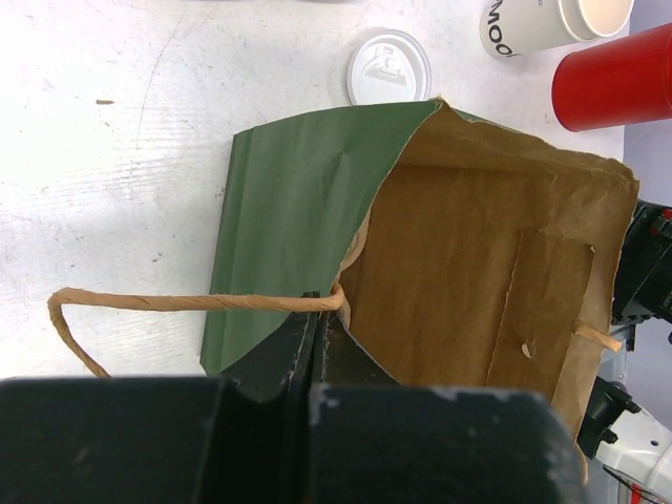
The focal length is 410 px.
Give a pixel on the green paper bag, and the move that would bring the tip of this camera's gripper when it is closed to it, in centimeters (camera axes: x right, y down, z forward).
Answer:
(305, 189), offset (-0.8, -4.8, 3.9)

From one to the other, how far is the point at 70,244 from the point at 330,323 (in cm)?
30.0

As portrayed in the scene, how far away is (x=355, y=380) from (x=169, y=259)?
32.3 cm

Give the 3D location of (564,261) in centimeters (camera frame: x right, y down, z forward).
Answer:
(11.2, 0.3, 19.9)

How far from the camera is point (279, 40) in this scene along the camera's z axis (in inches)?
14.84

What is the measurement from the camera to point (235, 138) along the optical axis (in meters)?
0.35

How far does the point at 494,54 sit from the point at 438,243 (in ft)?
1.11

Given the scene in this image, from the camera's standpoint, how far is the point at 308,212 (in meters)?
0.18

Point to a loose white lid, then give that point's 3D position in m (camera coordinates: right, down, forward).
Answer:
(387, 67), at (0.055, -0.193, 0.420)

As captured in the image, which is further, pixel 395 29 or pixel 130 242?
pixel 395 29

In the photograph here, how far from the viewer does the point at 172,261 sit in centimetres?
36.3

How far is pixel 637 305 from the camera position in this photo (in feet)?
1.07

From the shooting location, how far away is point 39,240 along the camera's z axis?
1.036ft

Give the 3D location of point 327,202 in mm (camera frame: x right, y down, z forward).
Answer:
(-3, -22, 166)

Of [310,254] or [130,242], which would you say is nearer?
[310,254]

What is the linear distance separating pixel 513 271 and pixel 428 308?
0.07 meters

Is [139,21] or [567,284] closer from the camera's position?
[567,284]

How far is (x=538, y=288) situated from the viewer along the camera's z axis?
0.692ft

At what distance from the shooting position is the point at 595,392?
0.47 metres
